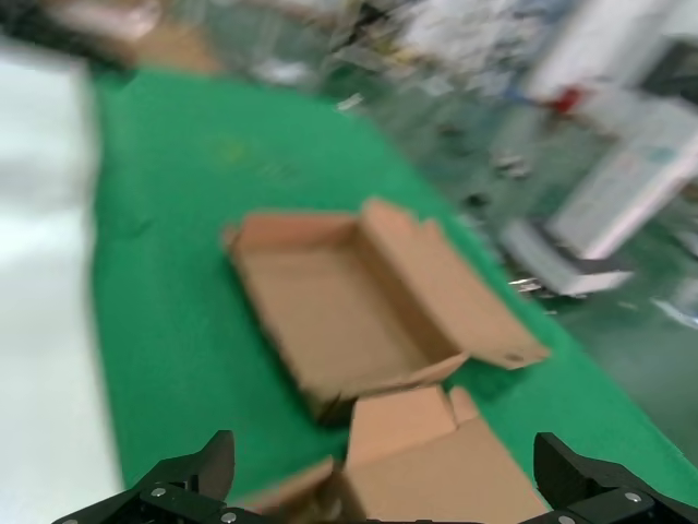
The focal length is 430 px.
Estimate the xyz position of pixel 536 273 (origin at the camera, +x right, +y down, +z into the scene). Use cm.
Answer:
(102.0, 4.9, 235.3)

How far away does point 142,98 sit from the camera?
2.337 feet

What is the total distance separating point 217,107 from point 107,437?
2.119 ft

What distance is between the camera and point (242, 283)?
0.497m

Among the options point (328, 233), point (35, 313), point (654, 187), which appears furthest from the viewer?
point (654, 187)

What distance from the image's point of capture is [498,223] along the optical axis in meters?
3.015

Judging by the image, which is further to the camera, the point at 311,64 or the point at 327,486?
the point at 311,64

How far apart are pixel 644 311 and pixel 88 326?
3.336 m

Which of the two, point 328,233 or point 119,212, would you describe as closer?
point 119,212

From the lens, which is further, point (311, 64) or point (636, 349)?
point (311, 64)

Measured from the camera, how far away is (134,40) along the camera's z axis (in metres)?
1.398

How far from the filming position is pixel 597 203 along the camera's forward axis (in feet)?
7.436

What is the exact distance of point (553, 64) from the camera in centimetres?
594.6

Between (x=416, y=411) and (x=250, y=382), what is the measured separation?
16.1 cm

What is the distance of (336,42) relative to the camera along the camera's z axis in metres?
4.366

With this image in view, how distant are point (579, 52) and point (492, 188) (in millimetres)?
3881

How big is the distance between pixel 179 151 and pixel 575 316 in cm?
244.0

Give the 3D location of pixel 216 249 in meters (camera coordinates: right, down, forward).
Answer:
(-0.165, -0.019, 0.522)

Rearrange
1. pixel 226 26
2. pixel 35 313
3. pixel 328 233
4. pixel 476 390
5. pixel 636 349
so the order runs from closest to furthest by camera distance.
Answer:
pixel 35 313 < pixel 476 390 < pixel 328 233 < pixel 636 349 < pixel 226 26

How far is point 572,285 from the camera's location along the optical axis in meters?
2.224

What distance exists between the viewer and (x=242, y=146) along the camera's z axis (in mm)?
734

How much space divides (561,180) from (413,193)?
4228 mm

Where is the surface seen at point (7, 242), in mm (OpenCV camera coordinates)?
(-336, -21, 412)
